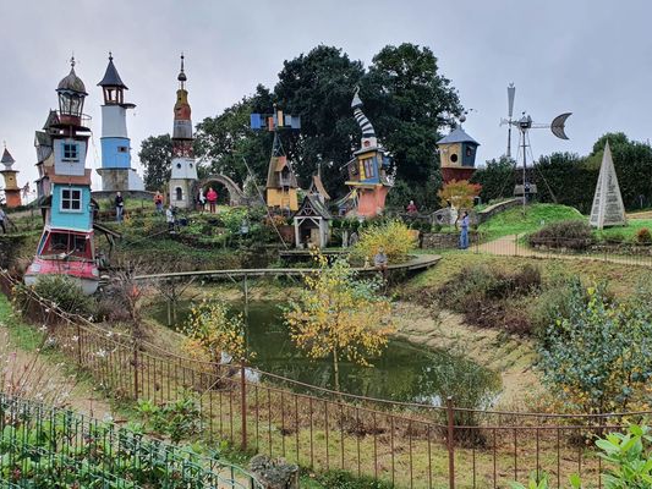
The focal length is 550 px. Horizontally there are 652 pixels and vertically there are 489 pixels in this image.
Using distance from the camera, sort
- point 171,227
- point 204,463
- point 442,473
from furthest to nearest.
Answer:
point 171,227 → point 442,473 → point 204,463

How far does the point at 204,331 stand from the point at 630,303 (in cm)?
889

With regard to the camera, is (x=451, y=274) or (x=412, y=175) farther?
(x=412, y=175)

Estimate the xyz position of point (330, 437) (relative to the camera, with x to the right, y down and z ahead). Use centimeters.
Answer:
(8, 307, 872)

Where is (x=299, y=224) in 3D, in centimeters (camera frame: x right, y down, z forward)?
(-145, -109, 2954)

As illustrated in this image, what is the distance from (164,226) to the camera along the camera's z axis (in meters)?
33.2

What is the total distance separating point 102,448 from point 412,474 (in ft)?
13.4

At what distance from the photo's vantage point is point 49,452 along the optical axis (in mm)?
4625

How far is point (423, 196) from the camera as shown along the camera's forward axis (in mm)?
43807

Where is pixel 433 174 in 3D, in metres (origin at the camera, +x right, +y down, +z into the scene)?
(8.72, -5.70, 44.37)

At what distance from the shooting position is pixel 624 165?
110ft

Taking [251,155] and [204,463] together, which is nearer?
[204,463]

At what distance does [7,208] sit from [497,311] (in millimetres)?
34266

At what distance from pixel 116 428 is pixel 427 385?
9.77 metres

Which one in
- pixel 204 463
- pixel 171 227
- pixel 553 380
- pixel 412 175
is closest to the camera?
pixel 204 463

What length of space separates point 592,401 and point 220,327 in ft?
26.9

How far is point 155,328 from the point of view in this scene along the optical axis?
17201mm

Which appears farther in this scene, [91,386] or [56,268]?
[56,268]

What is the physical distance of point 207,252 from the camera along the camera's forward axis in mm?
31025

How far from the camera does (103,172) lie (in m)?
41.2

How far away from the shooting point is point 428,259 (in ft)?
78.3

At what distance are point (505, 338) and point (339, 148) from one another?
29247 mm

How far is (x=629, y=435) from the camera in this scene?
114 inches
